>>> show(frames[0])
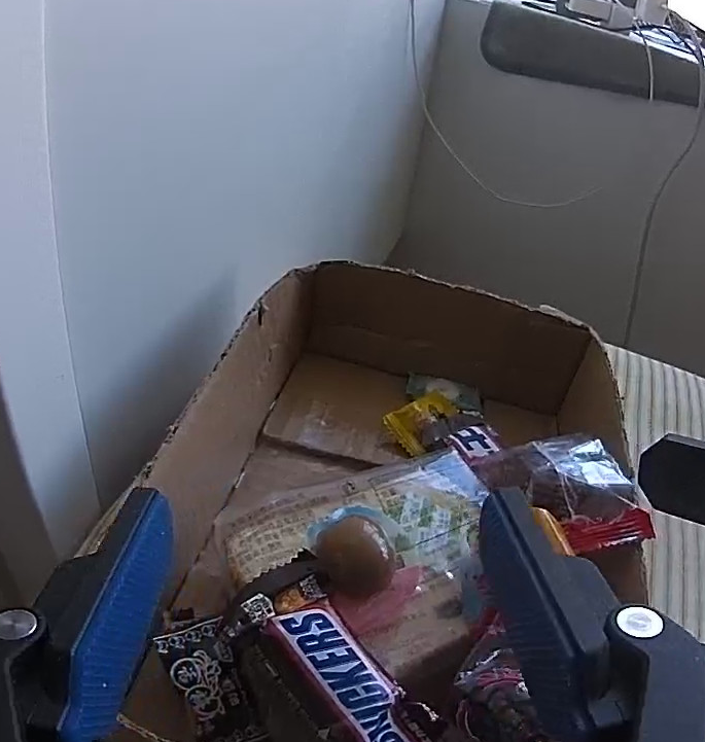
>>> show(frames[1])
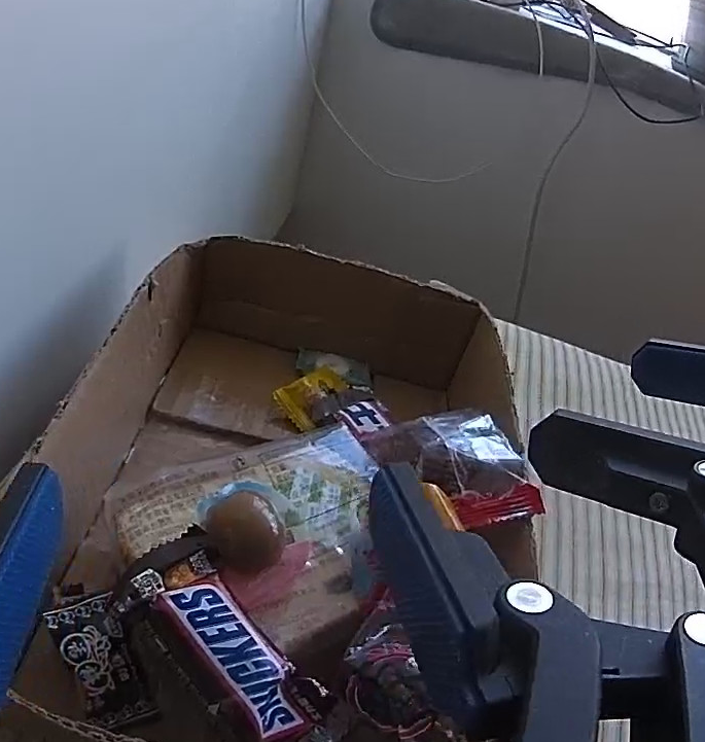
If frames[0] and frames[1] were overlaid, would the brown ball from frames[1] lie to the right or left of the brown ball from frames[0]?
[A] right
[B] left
B
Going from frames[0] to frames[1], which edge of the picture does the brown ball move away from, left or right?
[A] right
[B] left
A
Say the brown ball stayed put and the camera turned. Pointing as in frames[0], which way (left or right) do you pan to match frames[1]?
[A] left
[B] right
B
